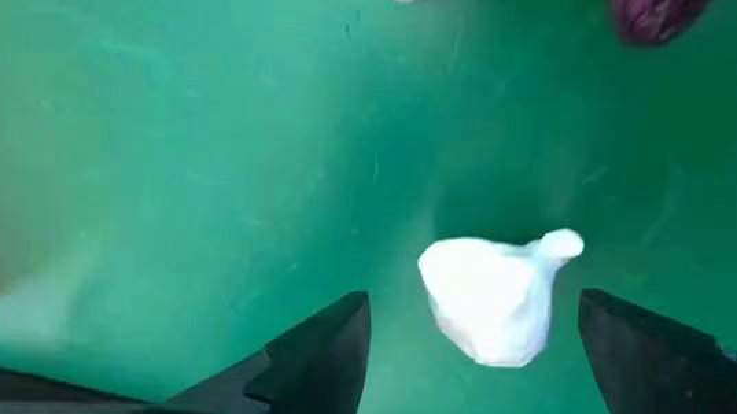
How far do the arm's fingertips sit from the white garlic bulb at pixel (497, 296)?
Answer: 1.1 centimeters
